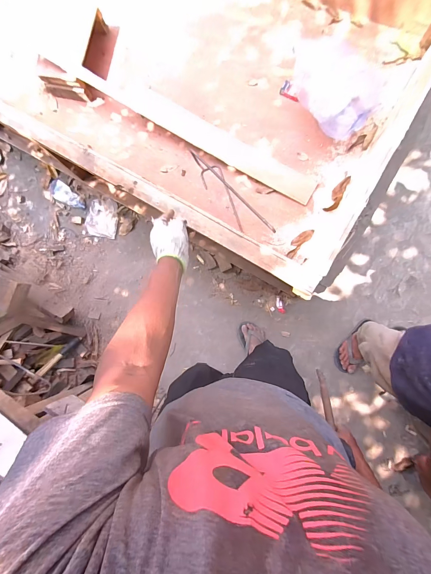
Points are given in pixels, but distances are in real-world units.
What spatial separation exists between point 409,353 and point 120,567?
62.2cm

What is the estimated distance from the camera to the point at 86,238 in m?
1.46

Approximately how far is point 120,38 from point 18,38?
54.2cm

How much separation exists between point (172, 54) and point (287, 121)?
662 millimetres

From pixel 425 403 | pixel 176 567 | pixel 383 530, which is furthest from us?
pixel 425 403

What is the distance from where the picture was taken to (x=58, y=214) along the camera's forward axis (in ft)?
4.87

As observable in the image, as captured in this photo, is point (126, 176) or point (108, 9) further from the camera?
point (108, 9)

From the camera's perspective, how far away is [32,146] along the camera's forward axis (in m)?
1.37

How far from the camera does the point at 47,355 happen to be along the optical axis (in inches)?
49.03

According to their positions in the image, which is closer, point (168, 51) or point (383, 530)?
point (383, 530)

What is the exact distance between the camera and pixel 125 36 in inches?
53.67

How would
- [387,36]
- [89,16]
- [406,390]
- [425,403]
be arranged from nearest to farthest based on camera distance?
[425,403] < [406,390] < [387,36] < [89,16]

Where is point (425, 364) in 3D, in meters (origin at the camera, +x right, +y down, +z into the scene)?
(0.398, 0.147, 0.510)

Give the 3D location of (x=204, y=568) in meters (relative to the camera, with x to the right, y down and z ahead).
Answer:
(-0.007, 0.161, 0.154)

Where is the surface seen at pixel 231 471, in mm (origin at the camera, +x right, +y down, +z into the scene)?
(13, 151, 220)

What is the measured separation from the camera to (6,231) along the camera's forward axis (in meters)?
1.47

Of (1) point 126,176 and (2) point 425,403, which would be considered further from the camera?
(1) point 126,176

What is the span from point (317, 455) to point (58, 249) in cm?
155.7

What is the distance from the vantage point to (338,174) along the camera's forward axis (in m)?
1.22

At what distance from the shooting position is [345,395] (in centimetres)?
123.4

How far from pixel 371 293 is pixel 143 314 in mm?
1183

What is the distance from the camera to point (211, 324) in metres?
1.34

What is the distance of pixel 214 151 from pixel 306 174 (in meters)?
0.45
